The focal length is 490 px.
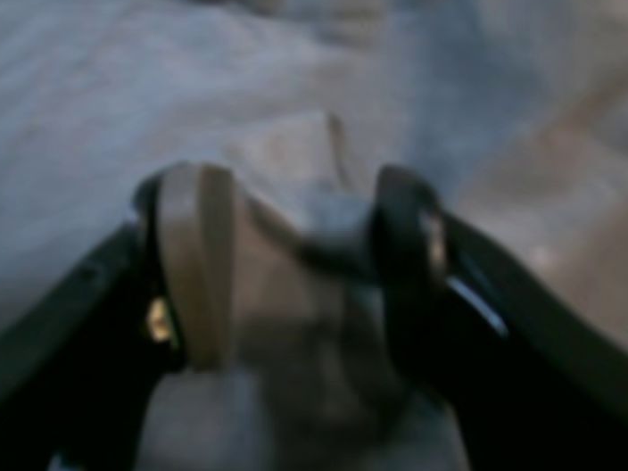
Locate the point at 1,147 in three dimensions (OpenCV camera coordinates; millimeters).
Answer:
(-107, -30, 164)

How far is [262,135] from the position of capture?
5.84 inches

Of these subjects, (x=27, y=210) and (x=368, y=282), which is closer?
(x=368, y=282)

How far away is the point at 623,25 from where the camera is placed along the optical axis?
5.29 inches

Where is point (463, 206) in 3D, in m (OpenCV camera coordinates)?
(0.040, -0.008, 0.133)

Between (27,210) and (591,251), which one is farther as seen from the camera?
(27,210)

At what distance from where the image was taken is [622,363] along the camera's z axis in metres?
0.062

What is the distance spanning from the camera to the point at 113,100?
16.2 centimetres

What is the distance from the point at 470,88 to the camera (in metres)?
0.142

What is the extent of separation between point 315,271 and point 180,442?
0.058 metres

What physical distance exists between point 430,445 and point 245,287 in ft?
0.196

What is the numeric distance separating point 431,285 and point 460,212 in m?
0.054

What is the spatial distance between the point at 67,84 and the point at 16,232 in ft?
0.176

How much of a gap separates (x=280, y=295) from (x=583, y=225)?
3.13 inches

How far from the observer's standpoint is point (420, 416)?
0.121 metres

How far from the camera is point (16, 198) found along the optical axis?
0.160m

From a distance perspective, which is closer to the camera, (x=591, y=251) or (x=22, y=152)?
(x=591, y=251)

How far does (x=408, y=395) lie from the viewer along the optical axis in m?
0.123

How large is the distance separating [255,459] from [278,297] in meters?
0.043

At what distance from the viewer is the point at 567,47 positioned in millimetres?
136

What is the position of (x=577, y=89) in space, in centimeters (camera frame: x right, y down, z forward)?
(7.1, -3.9, 13.3)
